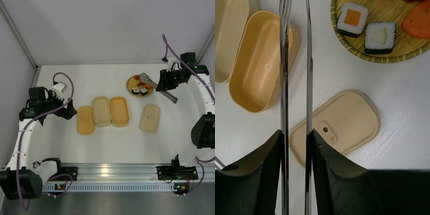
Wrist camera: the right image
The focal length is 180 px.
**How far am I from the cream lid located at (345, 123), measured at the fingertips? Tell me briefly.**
Straight-line range from the fingertips to the cream lid located at (345, 123): 7.6 in.

